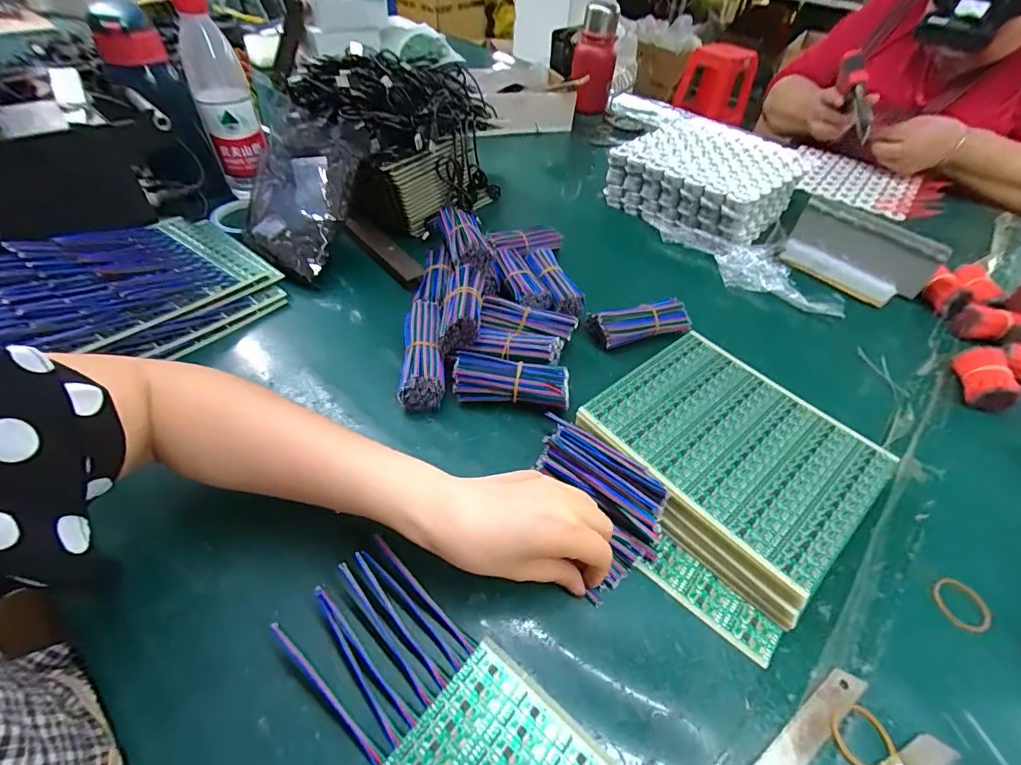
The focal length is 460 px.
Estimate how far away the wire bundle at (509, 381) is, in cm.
41.5
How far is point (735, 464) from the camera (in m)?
0.364
